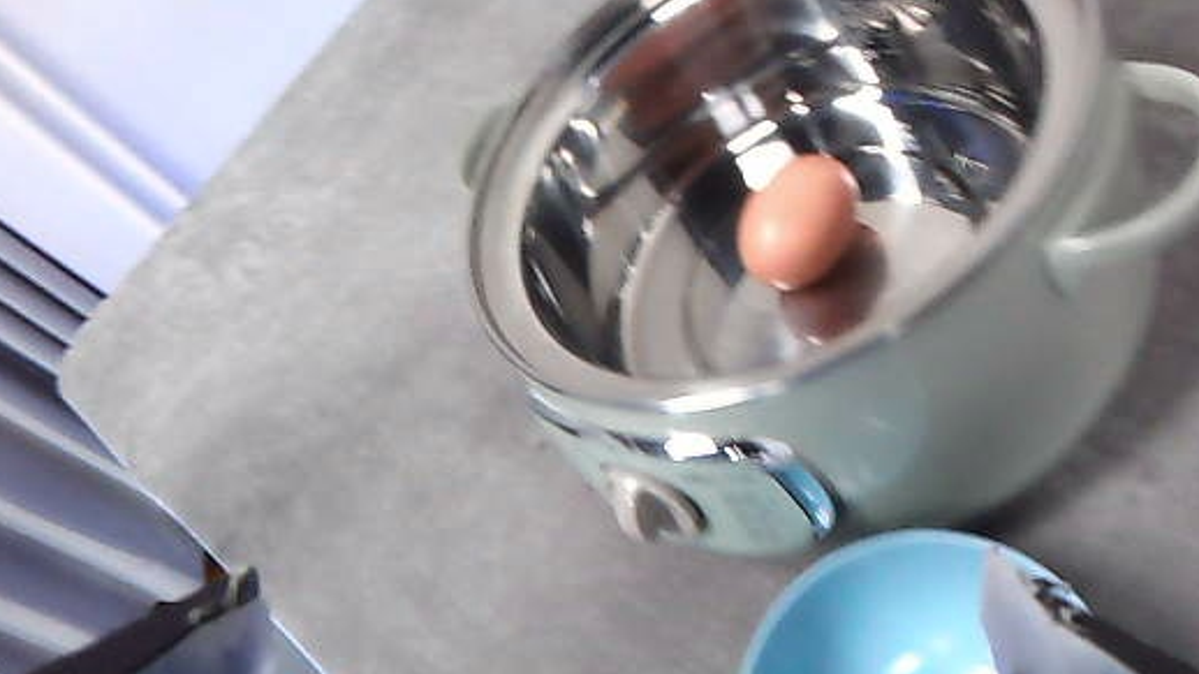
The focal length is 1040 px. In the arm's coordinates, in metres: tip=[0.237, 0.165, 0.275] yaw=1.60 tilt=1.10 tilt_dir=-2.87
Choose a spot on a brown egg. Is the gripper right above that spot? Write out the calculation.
Brown egg: at (802, 218)
Going straight down, the gripper lands: below the picture
Error right in the picture: about -0.005 m
Error up in the picture: about 0.244 m
Picture right, in the arm's axes = (cos(yaw), sin(yaw)) = (cos(1.60), sin(1.60)) = (-0.029, 1.000)
Picture up, in the arm's axes = (-sin(yaw), cos(yaw)) = (-1.000, -0.029)
Move = error right * picture right + error up * picture up = -0.005 * (-0.029, 1.000) + 0.244 * (-1.000, -0.029) = (-0.244, -0.012) m
New position = tip + move = (0.237, 0.165) + (-0.244, -0.012) = (-0.007, 0.153) m
Length of the move = sqrt((-0.244)^2 + (-0.012)^2) = 0.244 m
Lined up (within 0.02 m)? 0.244 >= 0.02, so no
